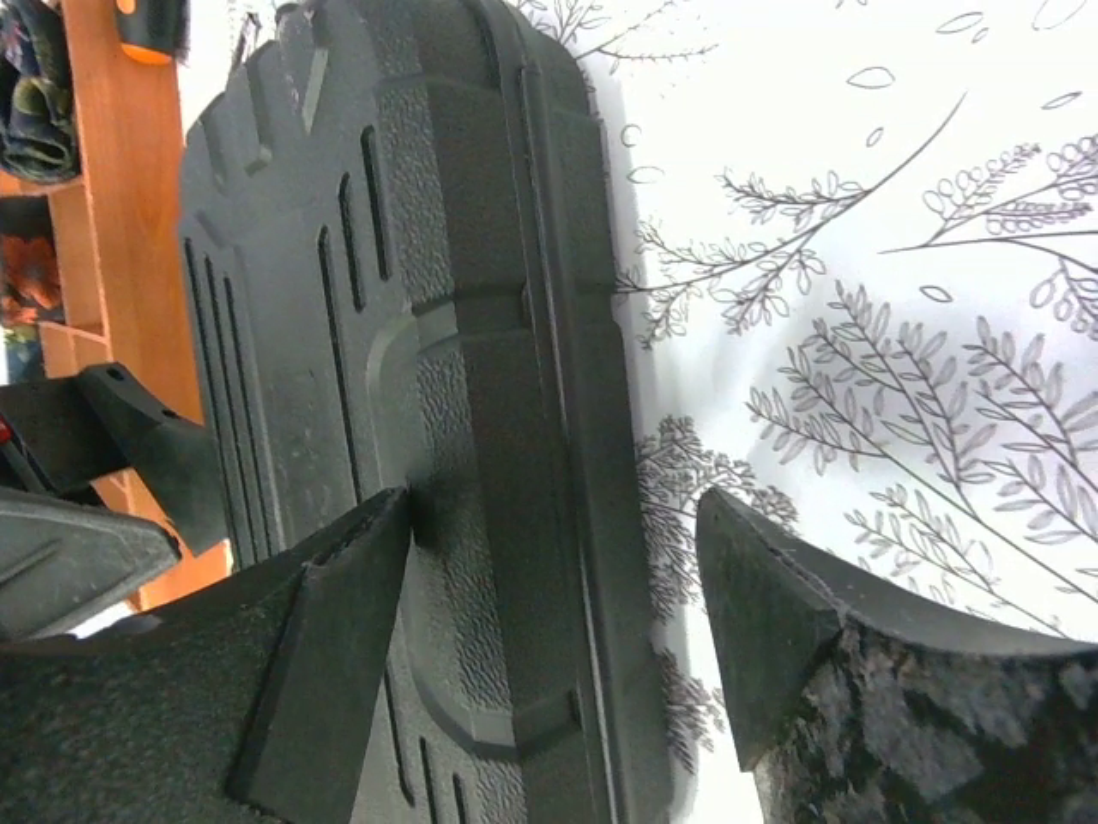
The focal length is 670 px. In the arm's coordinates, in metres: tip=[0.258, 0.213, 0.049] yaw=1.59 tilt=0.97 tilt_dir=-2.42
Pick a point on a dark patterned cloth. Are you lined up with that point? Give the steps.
Dark patterned cloth: at (40, 153)
Where the gripper would land if lowered vertically: (552, 503)
Offset right in the picture ≈ -0.336 m
Offset up in the picture ≈ 0.116 m
Picture right, in the arm's axes = (cos(yaw), sin(yaw)) = (cos(1.59), sin(1.59)) = (-0.019, 1.000)
Picture up, in the arm's axes = (-sin(yaw), cos(yaw)) = (-1.000, -0.019)
Move = offset right × picture right + offset up × picture up = -0.336 × (-0.019, 1.000) + 0.116 × (-1.000, -0.019) = (-0.110, -0.338) m
Target = tip + move = (0.258, 0.213) + (-0.110, -0.338) = (0.148, -0.125) m
Length of the move = √((-0.110)² + (-0.338)²) = 0.355 m
Lined up (within 0.02 m)? 0.355 ≥ 0.02, so no
